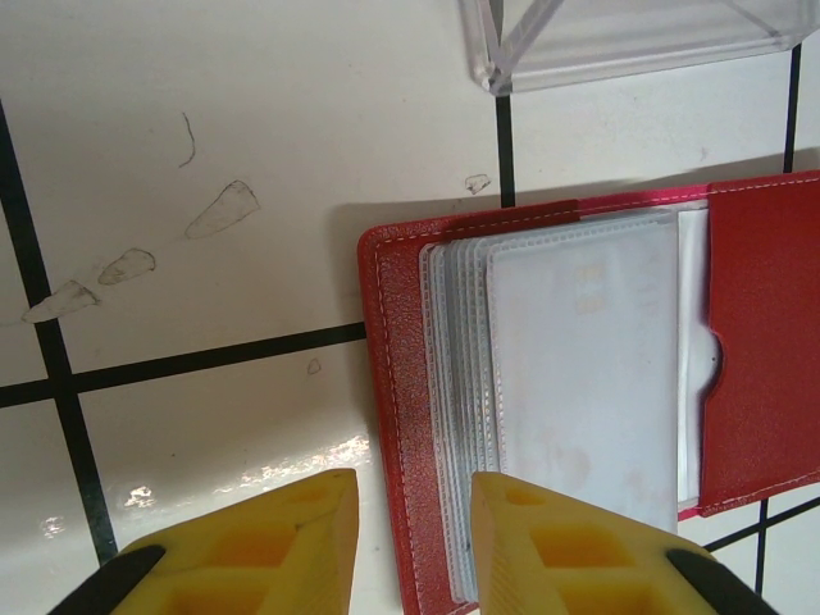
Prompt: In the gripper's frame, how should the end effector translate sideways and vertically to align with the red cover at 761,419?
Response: 0.112 meters right / 0.030 meters down

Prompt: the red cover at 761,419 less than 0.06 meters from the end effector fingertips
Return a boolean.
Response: False

